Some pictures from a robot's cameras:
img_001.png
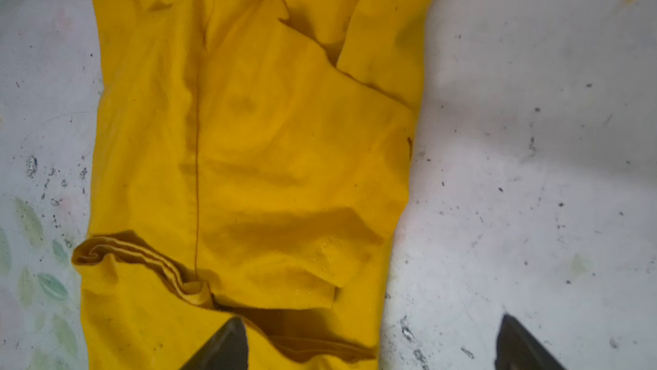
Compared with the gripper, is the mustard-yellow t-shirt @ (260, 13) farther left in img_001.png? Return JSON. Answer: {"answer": true}
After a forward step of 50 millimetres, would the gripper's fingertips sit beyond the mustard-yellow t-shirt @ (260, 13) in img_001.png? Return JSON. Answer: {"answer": false}
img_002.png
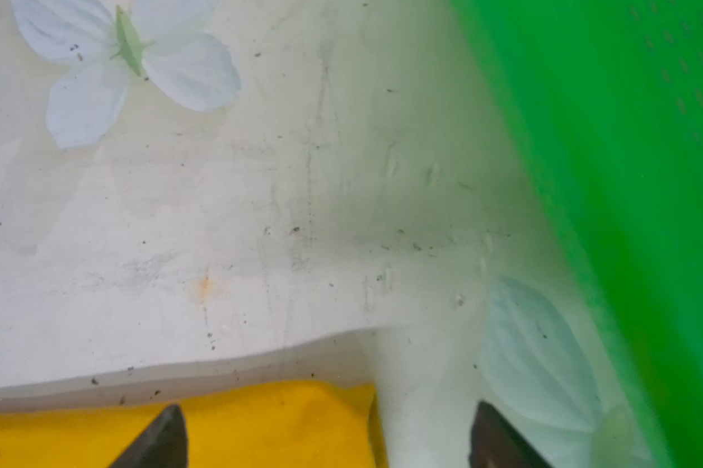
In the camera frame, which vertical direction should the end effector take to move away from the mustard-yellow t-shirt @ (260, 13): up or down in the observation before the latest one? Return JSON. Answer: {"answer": "down"}
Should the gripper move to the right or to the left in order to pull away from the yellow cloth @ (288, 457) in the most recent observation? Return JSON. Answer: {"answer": "right"}
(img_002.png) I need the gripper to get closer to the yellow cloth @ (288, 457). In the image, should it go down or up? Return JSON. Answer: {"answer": "down"}
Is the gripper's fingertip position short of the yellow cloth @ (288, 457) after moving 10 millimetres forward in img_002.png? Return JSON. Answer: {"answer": true}
